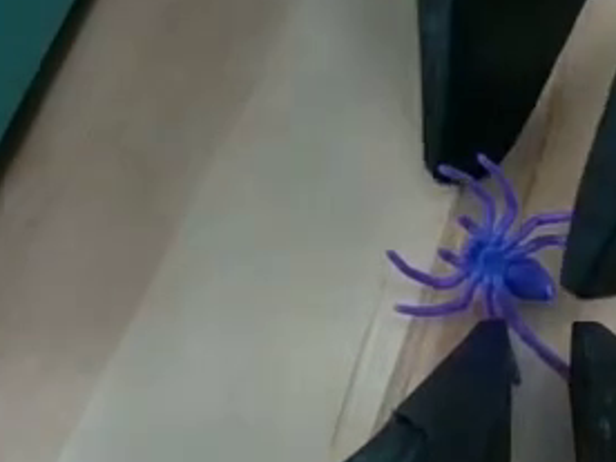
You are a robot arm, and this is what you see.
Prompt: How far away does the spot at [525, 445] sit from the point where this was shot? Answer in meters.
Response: Depth: 0.102 meters.

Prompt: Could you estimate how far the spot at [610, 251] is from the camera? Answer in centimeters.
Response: Approximately 8.6 centimeters.

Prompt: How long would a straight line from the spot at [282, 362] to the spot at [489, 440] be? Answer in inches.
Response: That's roughly 2.1 inches.

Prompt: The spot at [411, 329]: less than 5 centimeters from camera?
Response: no

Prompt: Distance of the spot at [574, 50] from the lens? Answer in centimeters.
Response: It's 12.7 centimeters away.

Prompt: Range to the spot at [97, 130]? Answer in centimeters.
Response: About 14.4 centimeters.

